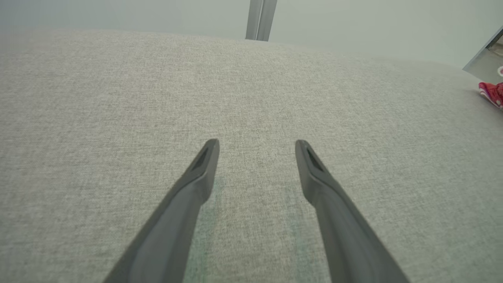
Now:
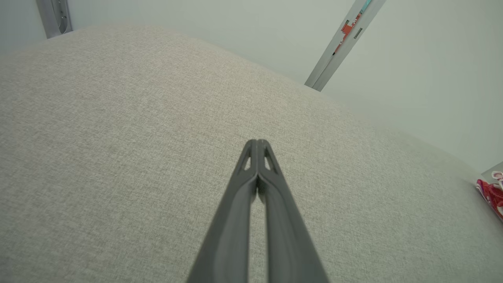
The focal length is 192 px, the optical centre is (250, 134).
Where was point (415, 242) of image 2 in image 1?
[458, 234]
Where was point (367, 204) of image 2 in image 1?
[366, 208]
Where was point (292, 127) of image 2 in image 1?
[205, 116]
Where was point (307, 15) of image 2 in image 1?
out of view
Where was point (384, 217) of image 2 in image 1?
[401, 217]
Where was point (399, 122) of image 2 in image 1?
[365, 47]
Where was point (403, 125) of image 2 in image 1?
[370, 48]
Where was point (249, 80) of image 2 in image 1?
[125, 60]
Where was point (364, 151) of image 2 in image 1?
[336, 106]
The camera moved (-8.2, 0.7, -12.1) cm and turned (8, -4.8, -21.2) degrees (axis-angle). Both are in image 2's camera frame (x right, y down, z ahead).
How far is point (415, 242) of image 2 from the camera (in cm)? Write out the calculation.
Same point in image 1: (458, 234)
Lens distortion: too large to triangulate
Depth by eye ~ 22.1 cm
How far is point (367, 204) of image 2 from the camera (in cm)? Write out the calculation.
Same point in image 1: (366, 208)
Lens distortion: small
With the camera's turn undone = (366, 208) rotated by (-8, 4.8, 21.2) degrees = (354, 292)
Parallax in y = 292 - 204 = 88 px
Pixels from centre = 292 - 134 = 158 px
Depth = (focal length * move down - pixels from centre * move ahead) / parallax = (192 * 0.7 - 158 * (-12.1)) / 88 = (134.4 - (-1911.8)) / 88 = 2046.2 / 88 = 23.3 cm
